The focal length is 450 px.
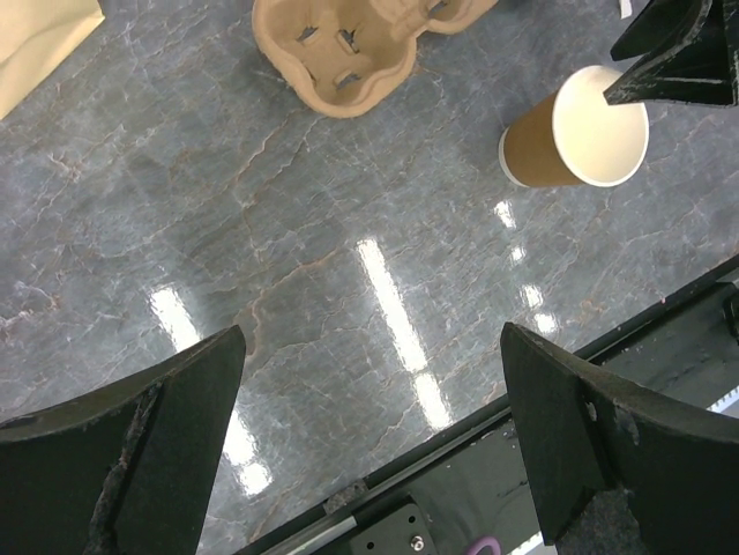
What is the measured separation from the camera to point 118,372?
318 mm

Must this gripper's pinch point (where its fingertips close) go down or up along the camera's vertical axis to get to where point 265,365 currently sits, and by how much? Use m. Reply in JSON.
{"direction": "down", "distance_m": 0.048}

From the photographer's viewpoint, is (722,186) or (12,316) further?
(722,186)

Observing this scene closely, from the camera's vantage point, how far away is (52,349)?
0.304 m

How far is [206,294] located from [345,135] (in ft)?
0.541

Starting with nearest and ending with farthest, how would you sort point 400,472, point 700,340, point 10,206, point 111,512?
1. point 111,512
2. point 10,206
3. point 400,472
4. point 700,340

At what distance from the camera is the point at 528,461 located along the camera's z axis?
0.125m

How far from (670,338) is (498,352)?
0.214m

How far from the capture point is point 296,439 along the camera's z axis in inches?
14.11

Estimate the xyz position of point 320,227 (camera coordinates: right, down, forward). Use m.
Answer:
(-0.044, -0.041, 0.360)

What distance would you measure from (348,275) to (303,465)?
0.156 meters

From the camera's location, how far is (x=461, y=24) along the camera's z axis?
0.346 metres

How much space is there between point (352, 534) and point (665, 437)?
363 mm

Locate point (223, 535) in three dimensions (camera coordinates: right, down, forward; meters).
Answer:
(-0.117, 0.196, 0.343)

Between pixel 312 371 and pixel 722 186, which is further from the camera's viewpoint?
pixel 722 186

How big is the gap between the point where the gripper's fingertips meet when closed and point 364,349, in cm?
22.9

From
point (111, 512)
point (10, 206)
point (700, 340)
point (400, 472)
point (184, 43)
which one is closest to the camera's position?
point (111, 512)

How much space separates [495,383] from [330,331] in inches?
6.45

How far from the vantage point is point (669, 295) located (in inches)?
18.94

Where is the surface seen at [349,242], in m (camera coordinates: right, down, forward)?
(-0.022, -0.030, 0.368)

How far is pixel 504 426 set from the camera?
1.369 feet

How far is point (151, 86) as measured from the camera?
31.9 cm

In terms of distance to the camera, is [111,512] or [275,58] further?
[275,58]

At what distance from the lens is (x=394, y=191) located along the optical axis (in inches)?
14.91

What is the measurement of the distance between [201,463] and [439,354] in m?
0.299

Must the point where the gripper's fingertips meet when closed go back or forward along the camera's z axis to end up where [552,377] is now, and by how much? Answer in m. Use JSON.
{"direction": "back", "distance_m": 0.042}

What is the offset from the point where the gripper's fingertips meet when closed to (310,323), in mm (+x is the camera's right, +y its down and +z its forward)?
(-51, 16, 210)
